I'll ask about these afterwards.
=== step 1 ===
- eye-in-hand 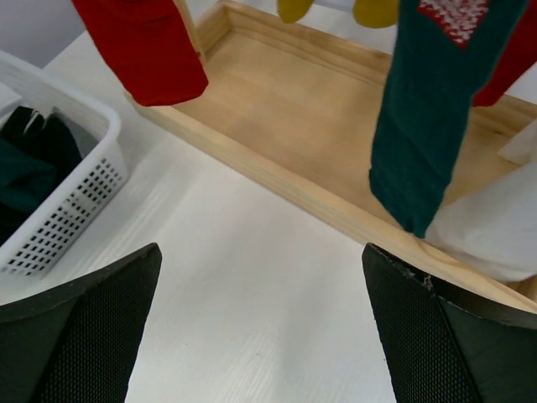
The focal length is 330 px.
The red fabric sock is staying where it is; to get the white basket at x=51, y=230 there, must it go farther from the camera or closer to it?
Closer.

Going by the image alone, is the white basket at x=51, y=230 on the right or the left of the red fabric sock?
Left.

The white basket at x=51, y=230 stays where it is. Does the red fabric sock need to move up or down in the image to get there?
Down.

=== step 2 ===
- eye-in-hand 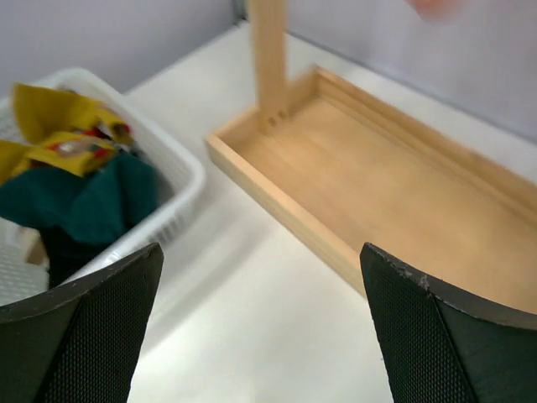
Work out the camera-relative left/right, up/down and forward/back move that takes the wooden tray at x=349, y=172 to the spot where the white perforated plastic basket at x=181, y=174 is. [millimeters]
227 millimetres to the left / 9 millimetres down / 69 millimetres back.

